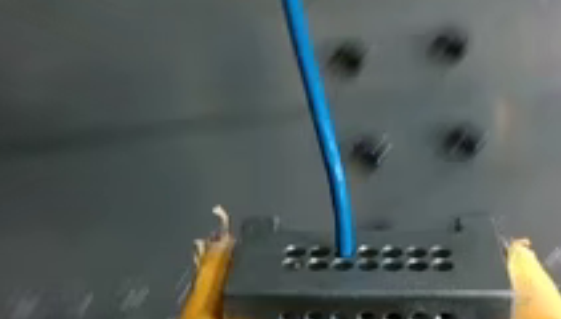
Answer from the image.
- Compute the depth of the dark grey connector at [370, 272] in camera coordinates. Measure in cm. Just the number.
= 11.4
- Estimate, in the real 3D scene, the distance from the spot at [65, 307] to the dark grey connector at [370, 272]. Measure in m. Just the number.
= 0.189
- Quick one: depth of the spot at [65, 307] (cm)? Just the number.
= 28.0
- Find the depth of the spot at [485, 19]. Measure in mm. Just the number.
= 229
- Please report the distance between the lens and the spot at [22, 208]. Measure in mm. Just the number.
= 275
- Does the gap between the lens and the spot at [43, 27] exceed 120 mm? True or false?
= True.
